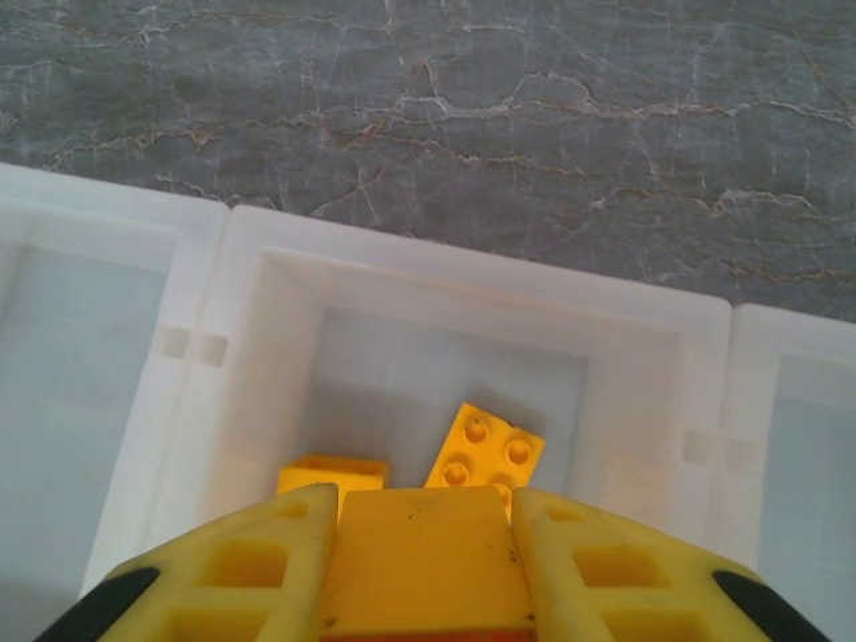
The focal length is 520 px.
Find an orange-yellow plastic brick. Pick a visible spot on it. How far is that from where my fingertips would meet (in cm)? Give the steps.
Where the fingertips would meet: pixel (435, 513), depth ≈ 9.3 cm
Orange-yellow plastic brick: pixel (486, 451), depth ≈ 17.8 cm
Forward = object depth - fingertip depth = 17.8 - 9.3 = 8.5 cm
Right of the fingertips ≈ 1.8 cm
Down from the fingertips ≈ 1.1 cm
Total distance = √(forward² + right² + down²) = √(8.5² + 1.8² + 1.1²) = 8.8 cm
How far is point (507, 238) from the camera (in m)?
0.204
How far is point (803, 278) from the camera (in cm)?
20.2
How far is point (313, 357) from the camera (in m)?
0.189
